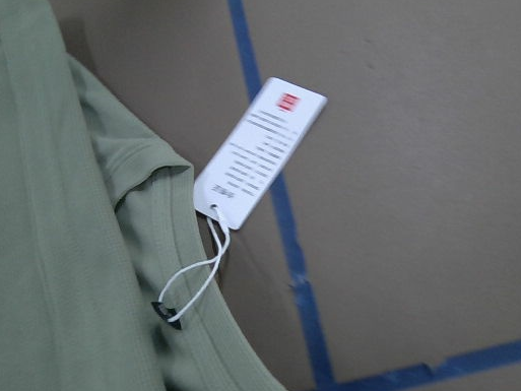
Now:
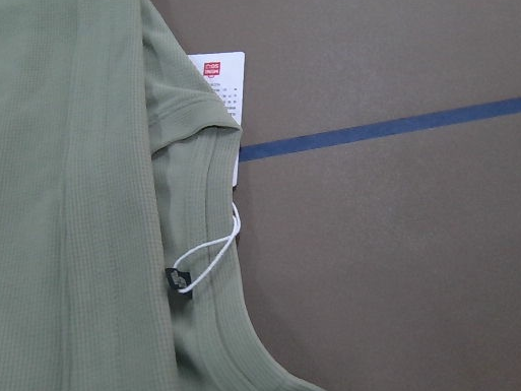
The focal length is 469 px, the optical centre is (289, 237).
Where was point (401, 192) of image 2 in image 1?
out of view
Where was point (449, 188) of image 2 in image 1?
out of view
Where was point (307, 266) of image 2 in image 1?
out of view
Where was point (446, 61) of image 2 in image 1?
out of view
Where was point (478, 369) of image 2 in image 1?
out of view
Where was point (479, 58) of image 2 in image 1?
out of view
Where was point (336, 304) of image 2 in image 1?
out of view
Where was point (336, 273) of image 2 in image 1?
out of view
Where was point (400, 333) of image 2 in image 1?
out of view
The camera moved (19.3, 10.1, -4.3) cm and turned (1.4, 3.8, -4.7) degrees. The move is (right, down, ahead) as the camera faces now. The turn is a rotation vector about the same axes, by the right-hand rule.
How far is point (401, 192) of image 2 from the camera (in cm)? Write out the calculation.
Same point in image 1: out of view, so can't triangulate
Depth by eye ≈ 25.2 cm
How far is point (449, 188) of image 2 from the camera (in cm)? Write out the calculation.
Same point in image 1: out of view, so can't triangulate
Depth by eye ≈ 25.2 cm
